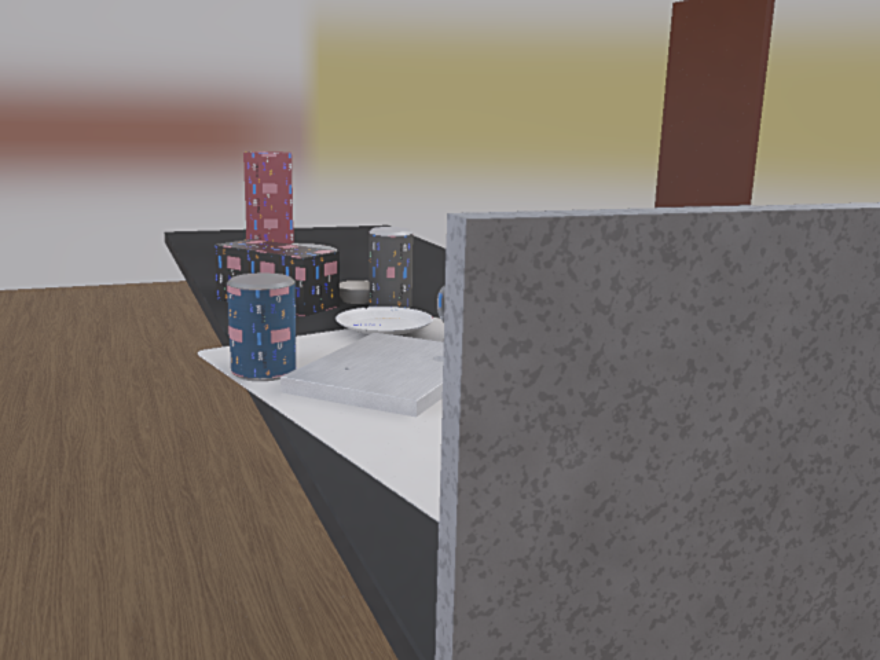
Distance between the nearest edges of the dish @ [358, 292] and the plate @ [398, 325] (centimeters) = 8
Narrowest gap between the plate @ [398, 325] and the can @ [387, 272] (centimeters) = 3
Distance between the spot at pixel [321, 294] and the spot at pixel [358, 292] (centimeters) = 7
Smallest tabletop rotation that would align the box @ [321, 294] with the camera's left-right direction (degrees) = 33
